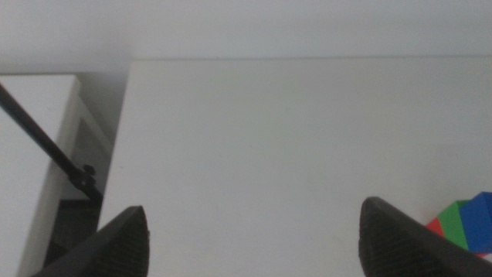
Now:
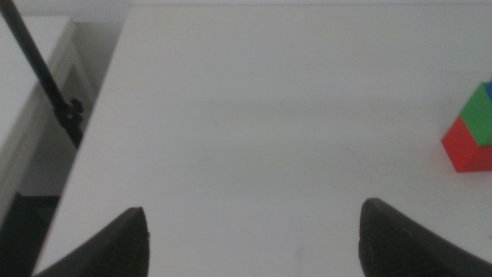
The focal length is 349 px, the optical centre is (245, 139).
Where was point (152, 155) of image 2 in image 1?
[160, 239]
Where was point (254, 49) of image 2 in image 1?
[252, 116]
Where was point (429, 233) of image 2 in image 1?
on the gripper
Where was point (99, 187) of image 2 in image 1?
hidden
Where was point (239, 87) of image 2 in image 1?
[238, 162]
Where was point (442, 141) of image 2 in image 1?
hidden
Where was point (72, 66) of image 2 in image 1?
[81, 118]
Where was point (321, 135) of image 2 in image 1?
[312, 219]
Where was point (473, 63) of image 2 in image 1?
[461, 134]
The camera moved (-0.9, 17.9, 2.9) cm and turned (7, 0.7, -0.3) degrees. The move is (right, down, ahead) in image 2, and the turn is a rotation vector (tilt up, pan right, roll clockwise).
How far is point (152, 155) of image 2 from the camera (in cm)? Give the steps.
Match in image 1: (160, 239)
Lens distortion: small
Corrected for the turn = (160, 239) rotated by (-7, -0.7, 0.3) degrees = (151, 287)
Parallax in y = 287 - 155 = 132 px
Pixels from centre = 287 - 139 = 148 px
Depth = (focal length * move down - pixels from centre * move ahead) / parallax = (349 * 17.9 - 148 * 2.9) / 132 = (6247.1 - 429.2) / 132 = 5817.9 / 132 = 44.1 cm
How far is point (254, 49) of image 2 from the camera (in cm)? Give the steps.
Match in image 1: (252, 116)
Lens distortion: small
Corrected for the turn = (252, 116) rotated by (-7, -0.7, 0.3) degrees = (248, 159)
Parallax in y = 159 - 49 = 110 px
Pixels from centre = 159 - 139 = 20 px
Depth = (focal length * move down - pixels from centre * move ahead) / parallax = (349 * 17.9 - 20 * 2.9) / 110 = (6247.1 - 58) / 110 = 6189.1 / 110 = 56.3 cm
